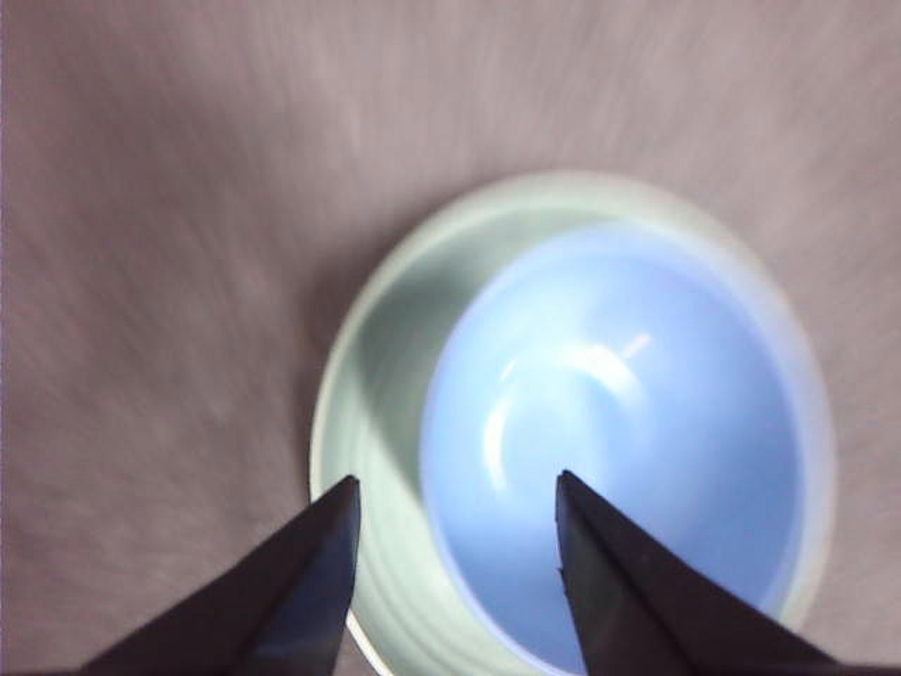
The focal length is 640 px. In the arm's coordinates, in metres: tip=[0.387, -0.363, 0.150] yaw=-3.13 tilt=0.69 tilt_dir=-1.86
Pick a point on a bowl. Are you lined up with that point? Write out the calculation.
Bowl: at (620, 424)
Where the gripper would land, going straight down: (391, 511)
Offset right in the image: about 0.090 m
Offset up in the image: about 0.034 m
Image right, in the arm's axes = (cos(yaw), sin(yaw)) = (cos(-3.13), sin(-3.13)) = (-1.000, -0.012)
Image up, in the arm's axes = (-sin(yaw), cos(yaw)) = (0.012, -1.000)
Move = offset right * image right + offset up * image up = 0.090 * (-1.000, -0.012) + 0.034 * (0.012, -1.000) = (-0.090, -0.035) m
New position = tip + move = (0.387, -0.363) + (-0.090, -0.035) = (0.297, -0.398) m
Length of the move = sqrt((-0.090)^2 + (-0.035)^2) = 0.097 m
Lined up (within 0.02 m)? 0.097 >= 0.02, so no
